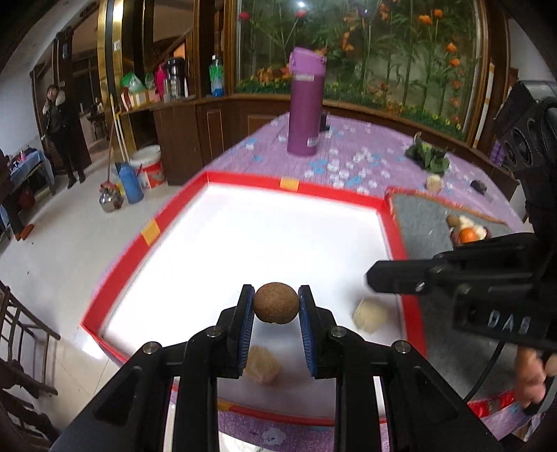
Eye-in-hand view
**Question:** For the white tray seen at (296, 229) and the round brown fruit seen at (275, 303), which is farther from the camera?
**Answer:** The white tray

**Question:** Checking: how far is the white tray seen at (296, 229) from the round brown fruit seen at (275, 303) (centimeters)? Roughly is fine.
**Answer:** 14 centimetres

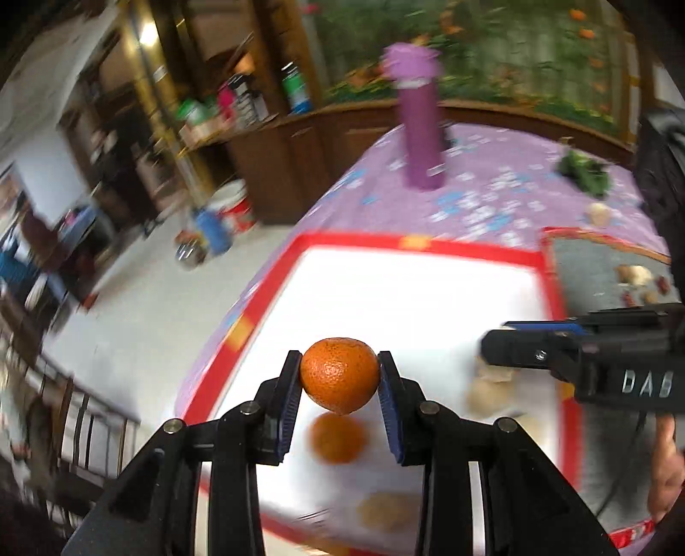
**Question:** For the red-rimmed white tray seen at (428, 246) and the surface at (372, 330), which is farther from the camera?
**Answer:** The red-rimmed white tray seen at (428, 246)

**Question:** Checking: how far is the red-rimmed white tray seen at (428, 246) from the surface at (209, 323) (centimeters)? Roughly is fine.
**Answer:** 135 centimetres

